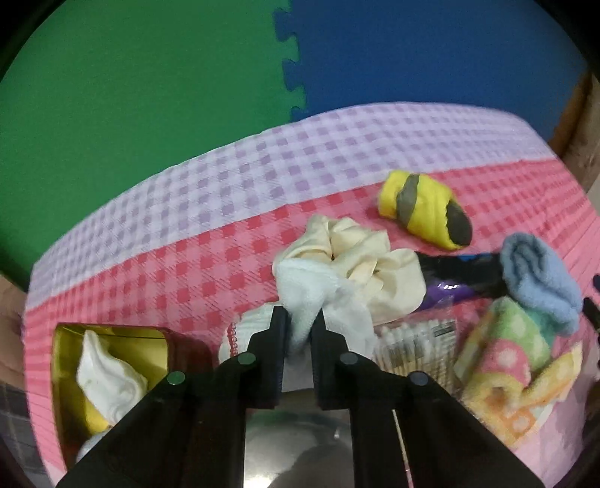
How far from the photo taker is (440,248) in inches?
6.89

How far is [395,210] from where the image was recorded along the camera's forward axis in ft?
0.59

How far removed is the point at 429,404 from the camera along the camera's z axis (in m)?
0.05

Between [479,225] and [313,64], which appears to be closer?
[479,225]

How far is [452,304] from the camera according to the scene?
14.8 cm

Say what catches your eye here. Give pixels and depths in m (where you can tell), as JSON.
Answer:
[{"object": "fluffy white terry cloth", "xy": [308, 289], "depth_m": 0.120}, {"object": "folded light blue towel", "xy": [540, 285]}, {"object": "crumpled cream fabric scrunchie", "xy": [360, 255], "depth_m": 0.141}]

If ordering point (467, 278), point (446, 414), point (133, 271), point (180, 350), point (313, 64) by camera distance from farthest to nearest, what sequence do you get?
point (313, 64) > point (133, 271) > point (467, 278) > point (180, 350) > point (446, 414)

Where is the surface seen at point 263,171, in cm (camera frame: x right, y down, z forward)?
(-3.9, -9.4, 24.6)

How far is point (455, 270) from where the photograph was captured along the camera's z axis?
15.1cm

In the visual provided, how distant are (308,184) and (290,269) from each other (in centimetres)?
13.0

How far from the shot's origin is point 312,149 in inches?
10.02

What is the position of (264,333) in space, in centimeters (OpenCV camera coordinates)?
(-1.5, 3.5, 9.7)

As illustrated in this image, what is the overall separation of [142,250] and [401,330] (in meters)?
0.26

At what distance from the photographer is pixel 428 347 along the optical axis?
0.417ft

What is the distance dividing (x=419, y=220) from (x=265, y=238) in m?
0.14

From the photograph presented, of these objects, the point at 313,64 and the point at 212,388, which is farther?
the point at 313,64

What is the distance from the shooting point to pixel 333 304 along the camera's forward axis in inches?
4.99

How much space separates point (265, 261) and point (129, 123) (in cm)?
26.7
